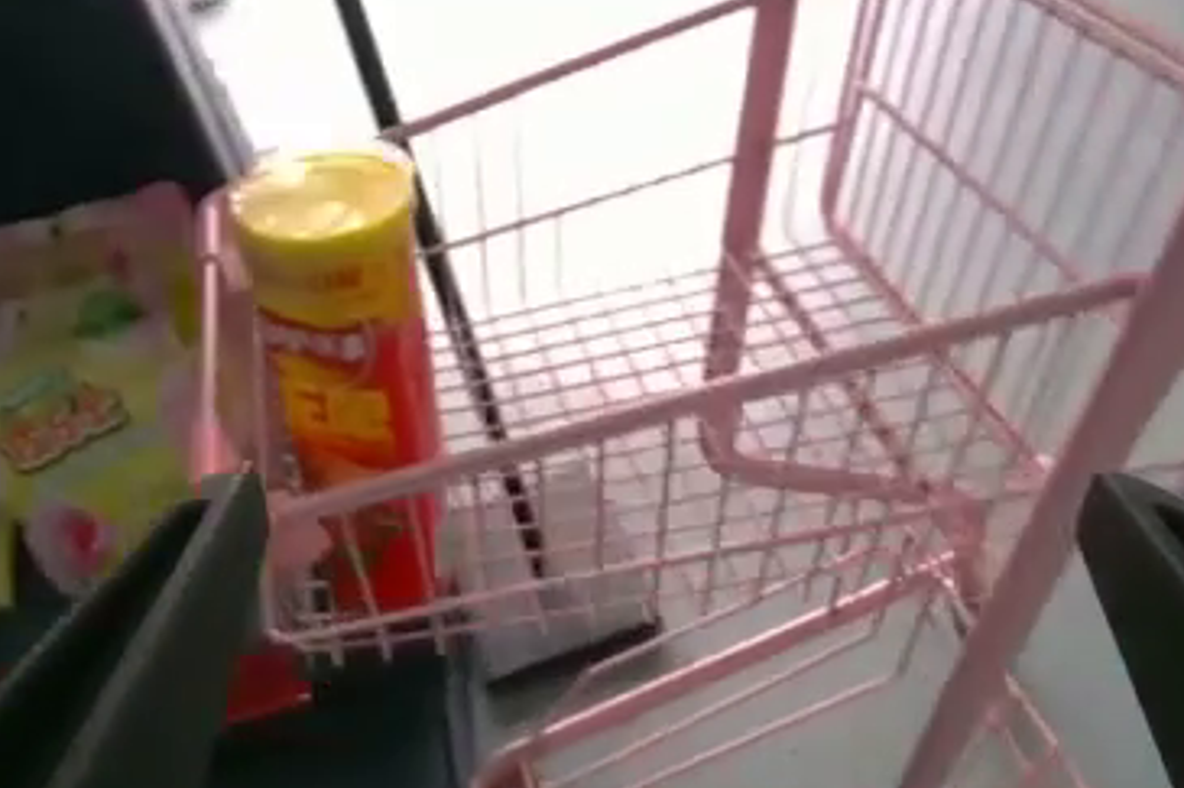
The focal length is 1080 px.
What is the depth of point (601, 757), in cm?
110.7
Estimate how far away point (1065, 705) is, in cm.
111.6
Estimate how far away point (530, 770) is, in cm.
102.0
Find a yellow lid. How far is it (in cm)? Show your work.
Pixel: (313, 199)
Edges: (231, 207), (412, 191)
Span in the image = sqrt((412 - 231)**2 + (207 - 191)**2) = 182 px
Physical span ~ 6.7 cm
Depth = focal length * physical span / span in the image = 1080 * 6.7 / 182 = 39.8 cm
